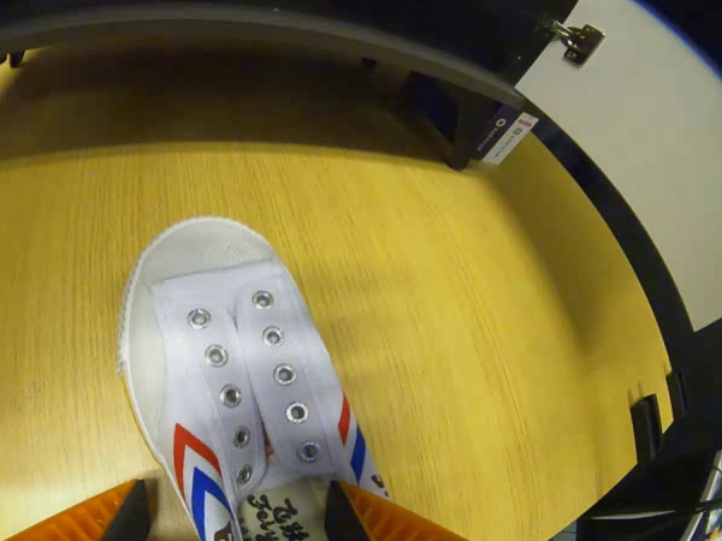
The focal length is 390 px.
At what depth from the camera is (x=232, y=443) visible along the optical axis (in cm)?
11.0

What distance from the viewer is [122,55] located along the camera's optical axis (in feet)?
1.005

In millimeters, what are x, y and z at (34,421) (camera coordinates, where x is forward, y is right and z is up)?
(110, -140, -72)

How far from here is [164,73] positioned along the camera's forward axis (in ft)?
0.995

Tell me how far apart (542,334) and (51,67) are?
1.796 feet

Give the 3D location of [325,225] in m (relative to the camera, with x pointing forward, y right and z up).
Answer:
(0.250, -0.022, 0.033)

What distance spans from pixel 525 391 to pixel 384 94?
1.310ft

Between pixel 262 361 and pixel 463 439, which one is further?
pixel 463 439

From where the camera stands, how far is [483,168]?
1.365 ft

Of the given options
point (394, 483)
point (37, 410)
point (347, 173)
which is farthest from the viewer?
point (347, 173)

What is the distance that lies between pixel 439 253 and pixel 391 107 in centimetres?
24.4

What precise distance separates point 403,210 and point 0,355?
284 mm

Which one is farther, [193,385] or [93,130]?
[93,130]

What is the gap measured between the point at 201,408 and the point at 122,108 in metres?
0.287

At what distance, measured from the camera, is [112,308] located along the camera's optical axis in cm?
15.8

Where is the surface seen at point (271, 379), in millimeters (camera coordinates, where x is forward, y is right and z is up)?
(129, -31, -44)

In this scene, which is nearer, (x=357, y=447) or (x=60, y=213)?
(x=357, y=447)

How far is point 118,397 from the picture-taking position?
5.35 inches

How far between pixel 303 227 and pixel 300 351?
0.395 feet

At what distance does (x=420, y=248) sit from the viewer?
0.909 feet

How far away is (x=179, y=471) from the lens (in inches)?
3.80

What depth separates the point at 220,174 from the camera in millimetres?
241

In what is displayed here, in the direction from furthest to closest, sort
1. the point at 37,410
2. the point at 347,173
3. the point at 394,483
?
1. the point at 347,173
2. the point at 394,483
3. the point at 37,410
